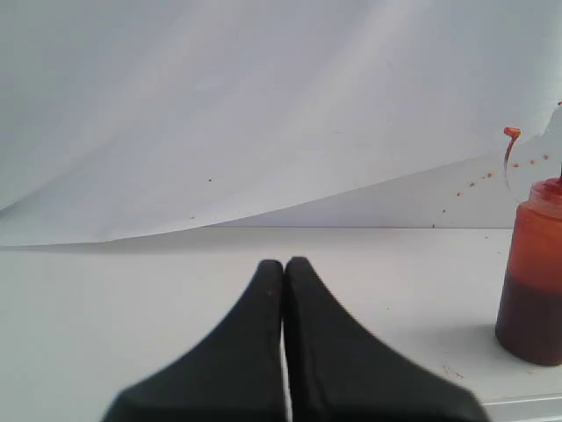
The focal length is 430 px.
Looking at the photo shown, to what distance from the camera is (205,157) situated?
621mm

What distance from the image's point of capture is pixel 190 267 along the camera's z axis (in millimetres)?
598

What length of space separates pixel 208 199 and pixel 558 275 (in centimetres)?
43.3

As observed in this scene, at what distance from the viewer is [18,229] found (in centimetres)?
68.6

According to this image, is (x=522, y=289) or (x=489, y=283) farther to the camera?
(x=489, y=283)

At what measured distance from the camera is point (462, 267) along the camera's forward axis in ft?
1.963

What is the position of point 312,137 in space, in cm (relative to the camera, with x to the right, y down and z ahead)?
(4.6, -7.5, 60.2)

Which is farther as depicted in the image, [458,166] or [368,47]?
[458,166]

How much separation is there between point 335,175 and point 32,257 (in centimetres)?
45.1

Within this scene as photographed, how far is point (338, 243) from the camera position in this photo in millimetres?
672

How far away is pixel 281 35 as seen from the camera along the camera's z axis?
56.3cm

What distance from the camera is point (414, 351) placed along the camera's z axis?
43.7 centimetres

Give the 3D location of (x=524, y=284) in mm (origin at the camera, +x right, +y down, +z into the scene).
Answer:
(228, 86, 405)

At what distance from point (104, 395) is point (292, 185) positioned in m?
0.352

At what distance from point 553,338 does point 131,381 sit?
0.391 metres

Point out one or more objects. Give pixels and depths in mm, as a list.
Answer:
- bottle [532,272]: 395 mm

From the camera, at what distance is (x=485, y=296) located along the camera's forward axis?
530mm
